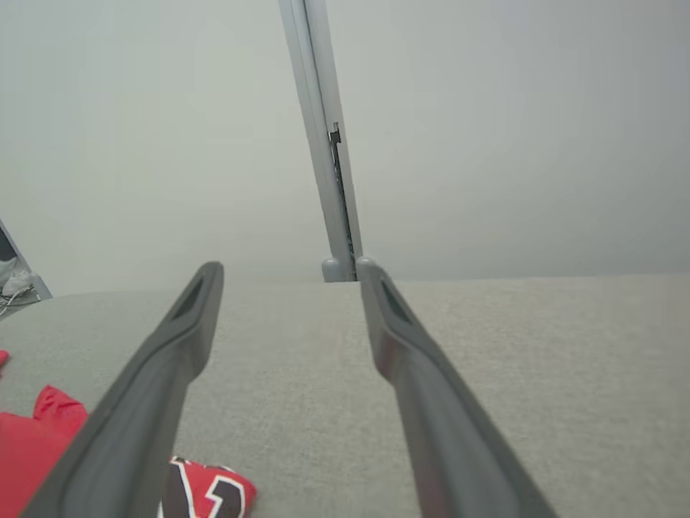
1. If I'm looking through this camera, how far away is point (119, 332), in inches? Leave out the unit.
14.8
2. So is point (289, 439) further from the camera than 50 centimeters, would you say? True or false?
False
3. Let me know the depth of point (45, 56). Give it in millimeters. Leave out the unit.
609
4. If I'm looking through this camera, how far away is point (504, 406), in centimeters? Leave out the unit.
23.2
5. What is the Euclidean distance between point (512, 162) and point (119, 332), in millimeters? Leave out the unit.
598
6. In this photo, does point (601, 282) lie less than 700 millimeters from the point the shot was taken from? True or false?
True
